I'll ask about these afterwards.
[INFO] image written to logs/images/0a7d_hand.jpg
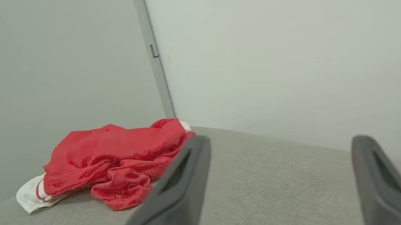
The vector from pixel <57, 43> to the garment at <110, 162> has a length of 46.8 centimetres.
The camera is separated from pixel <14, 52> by 80.7 centimetres.
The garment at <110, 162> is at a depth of 49.2 centimetres.
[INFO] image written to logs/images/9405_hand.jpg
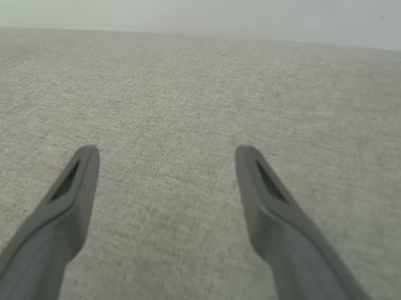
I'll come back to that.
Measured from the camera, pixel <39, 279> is 6.6 centimetres away.
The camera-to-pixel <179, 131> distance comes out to 16.2 centimetres.
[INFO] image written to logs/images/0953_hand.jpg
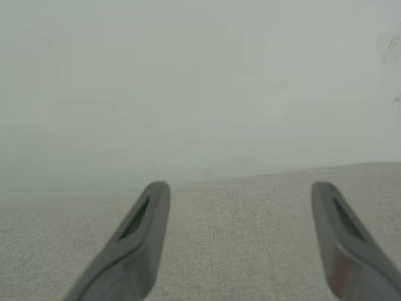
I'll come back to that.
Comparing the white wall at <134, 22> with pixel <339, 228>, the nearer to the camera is pixel <339, 228>.
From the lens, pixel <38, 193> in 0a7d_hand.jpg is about 49.3 centimetres away.
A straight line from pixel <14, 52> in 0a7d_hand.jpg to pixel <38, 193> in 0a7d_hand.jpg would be 42.2 centimetres long.
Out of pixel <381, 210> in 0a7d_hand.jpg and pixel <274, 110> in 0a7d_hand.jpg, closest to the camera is pixel <381, 210> in 0a7d_hand.jpg.
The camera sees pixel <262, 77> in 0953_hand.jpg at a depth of 56.2 centimetres.
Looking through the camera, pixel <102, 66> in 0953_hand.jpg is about 55.9 centimetres away.
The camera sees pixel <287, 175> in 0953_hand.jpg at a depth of 43.6 centimetres.
